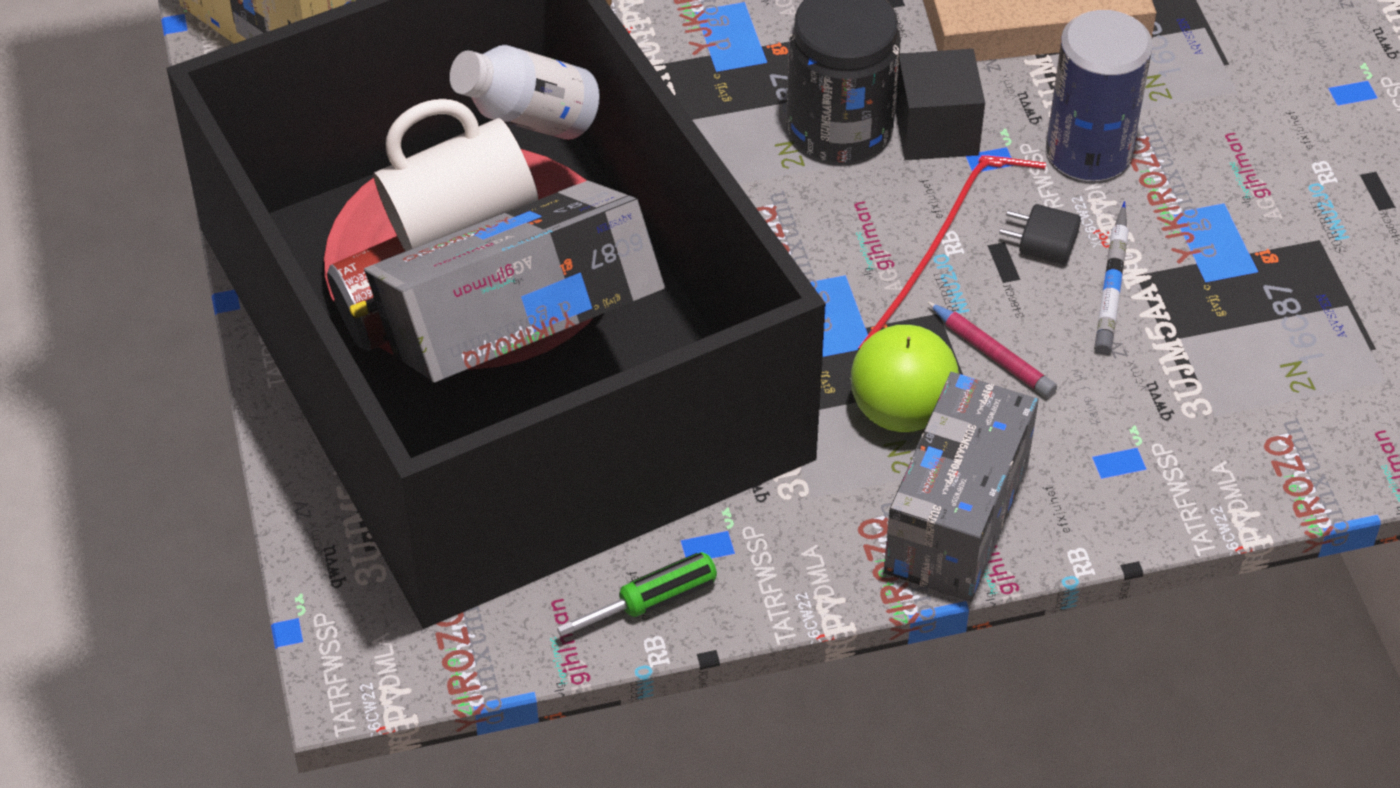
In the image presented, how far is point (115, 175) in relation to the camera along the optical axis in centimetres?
310.7

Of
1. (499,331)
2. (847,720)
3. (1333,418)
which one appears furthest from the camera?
(847,720)

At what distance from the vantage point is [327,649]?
1.805 meters

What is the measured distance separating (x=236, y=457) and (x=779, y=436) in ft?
3.745

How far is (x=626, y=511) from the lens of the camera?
183.1 cm

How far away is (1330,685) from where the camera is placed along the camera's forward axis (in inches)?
105.97

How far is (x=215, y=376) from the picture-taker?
9.607ft

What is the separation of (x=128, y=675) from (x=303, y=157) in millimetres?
863

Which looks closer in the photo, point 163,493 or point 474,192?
point 474,192

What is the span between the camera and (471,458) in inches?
66.99

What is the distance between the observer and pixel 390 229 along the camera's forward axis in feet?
6.624

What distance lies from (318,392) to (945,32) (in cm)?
59.5

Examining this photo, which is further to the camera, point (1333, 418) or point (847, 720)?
point (847, 720)

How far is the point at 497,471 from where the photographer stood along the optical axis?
172.5 cm

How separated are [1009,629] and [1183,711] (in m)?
0.189

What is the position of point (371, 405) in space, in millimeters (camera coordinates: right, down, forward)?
(-206, 7, 1716)

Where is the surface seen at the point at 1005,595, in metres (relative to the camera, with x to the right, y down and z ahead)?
(0.205, 0.135, 1.833)
